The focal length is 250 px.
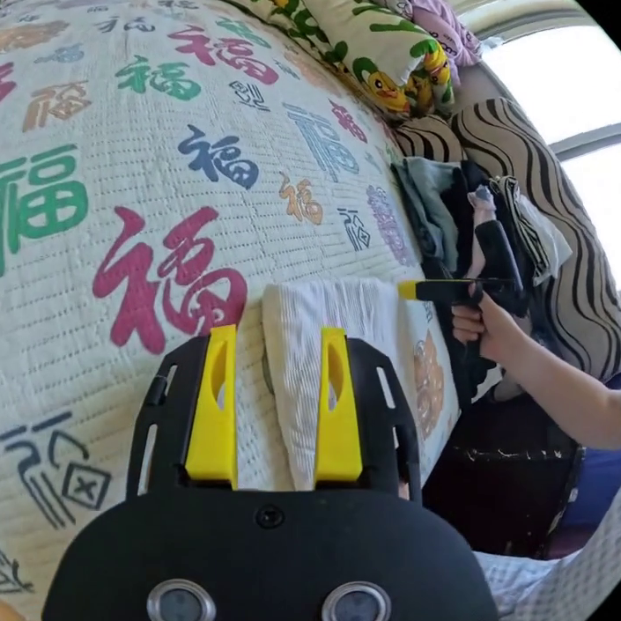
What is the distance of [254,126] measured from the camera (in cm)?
27.5

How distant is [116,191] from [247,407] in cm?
20.9

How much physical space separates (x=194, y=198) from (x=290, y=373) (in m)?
0.177

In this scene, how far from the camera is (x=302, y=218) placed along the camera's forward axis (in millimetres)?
285

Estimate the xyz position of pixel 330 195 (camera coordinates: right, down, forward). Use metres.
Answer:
(0.033, -0.166, 0.343)

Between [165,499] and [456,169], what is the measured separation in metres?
0.800

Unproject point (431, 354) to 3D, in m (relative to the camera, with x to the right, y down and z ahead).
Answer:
(0.242, 0.084, 0.463)

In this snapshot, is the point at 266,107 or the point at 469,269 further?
the point at 469,269

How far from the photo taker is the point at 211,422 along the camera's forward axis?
0.228 feet

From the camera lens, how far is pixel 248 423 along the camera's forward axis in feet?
0.596

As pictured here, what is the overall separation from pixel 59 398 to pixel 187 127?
0.279m

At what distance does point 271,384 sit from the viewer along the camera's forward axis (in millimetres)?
206

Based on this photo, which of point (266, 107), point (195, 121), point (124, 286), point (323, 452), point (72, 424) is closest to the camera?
point (323, 452)

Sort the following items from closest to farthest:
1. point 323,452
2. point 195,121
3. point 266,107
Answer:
point 323,452 < point 195,121 < point 266,107

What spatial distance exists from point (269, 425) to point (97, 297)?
6.62 inches

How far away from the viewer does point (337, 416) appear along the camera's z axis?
0.076m

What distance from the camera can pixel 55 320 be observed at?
0.105m

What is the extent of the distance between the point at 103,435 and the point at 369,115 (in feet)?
3.293

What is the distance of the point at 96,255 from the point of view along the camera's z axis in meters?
0.132

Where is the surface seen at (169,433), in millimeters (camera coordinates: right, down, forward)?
(-43, 38, 63)

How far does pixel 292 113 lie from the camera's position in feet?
1.153

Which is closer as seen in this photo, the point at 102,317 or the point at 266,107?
the point at 102,317

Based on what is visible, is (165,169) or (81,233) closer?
(81,233)
